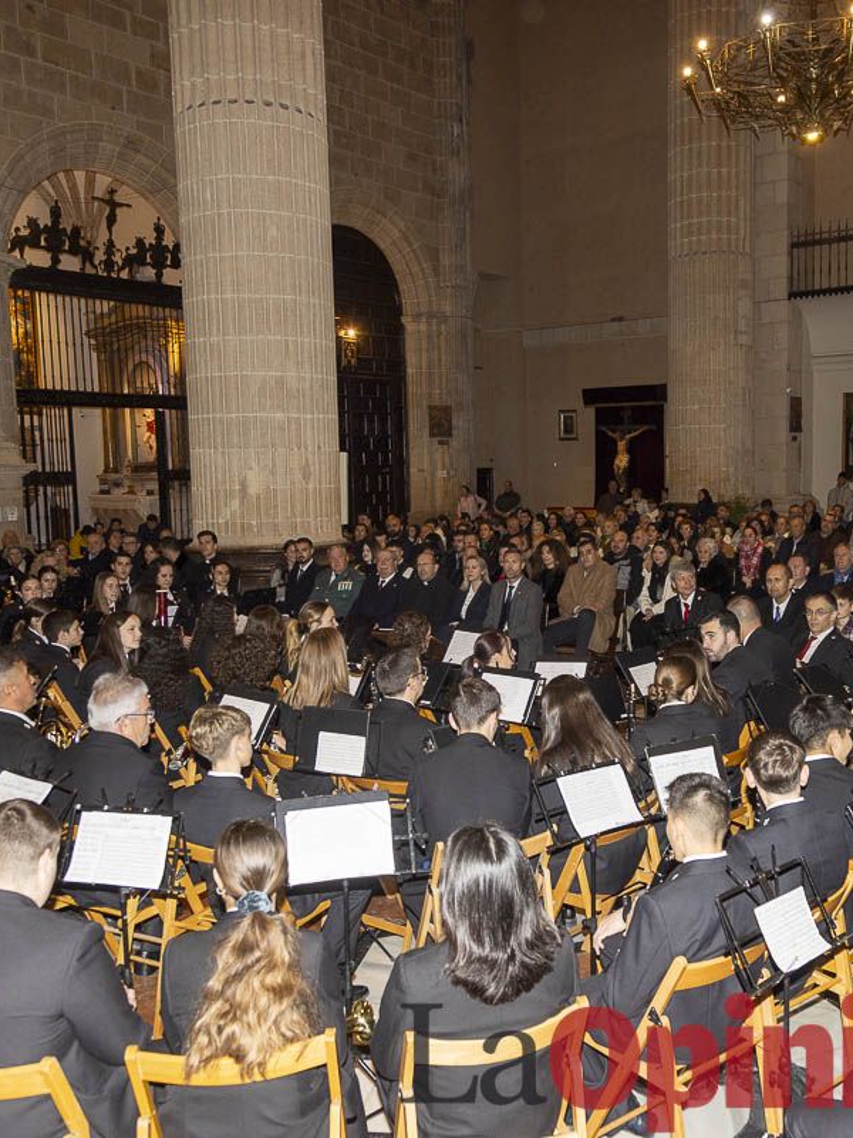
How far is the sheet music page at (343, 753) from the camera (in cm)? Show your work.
Endpoints: (315, 751), (366, 757)
Actual span ≈ 23.6 cm
Apparent span = √((366 - 315)² + (757 - 751)²) = 51 px
Focal length ≈ 1040 px
Distance = focal length × actual span / apparent span = 1040 × 23.6 / 51 = 481.3 cm
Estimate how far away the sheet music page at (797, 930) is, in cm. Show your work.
Endpoints: (774, 897), (807, 966)
Actual span ≈ 21.8 cm
Apparent span = √((807 - 774)² + (966 - 897)²) = 76 px
Distance = focal length × actual span / apparent span = 1040 × 21.8 / 76 = 298.3 cm
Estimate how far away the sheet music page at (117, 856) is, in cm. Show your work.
Endpoints: (70, 851), (169, 851)
Actual span ≈ 34.1 cm
Apparent span = 169 - 70 = 99 px
Distance = focal length × actual span / apparent span = 1040 × 34.1 / 99 = 358.2 cm
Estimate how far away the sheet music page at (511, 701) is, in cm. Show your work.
Endpoints: (487, 682), (538, 682)
Actual span ≈ 29.5 cm
Apparent span = 538 - 487 = 51 px
Distance = focal length × actual span / apparent span = 1040 × 29.5 / 51 = 601.6 cm
